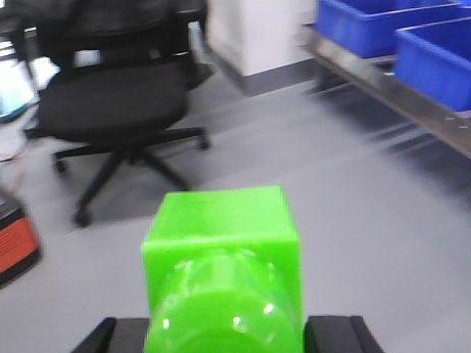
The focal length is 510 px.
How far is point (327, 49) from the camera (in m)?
2.01
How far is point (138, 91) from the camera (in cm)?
169.5
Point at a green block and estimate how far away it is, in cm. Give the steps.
Position in the image: (222, 256)
Endpoints: (148, 332), (304, 329)
Span in the image = √((304 − 148)² + (332 − 329)²) = 156 px
Physical span ≈ 3.1 cm
Depth = focal length × physical span ÷ span in the image = 510 × 3.1 ÷ 156 = 10.1 cm
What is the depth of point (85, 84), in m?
1.77
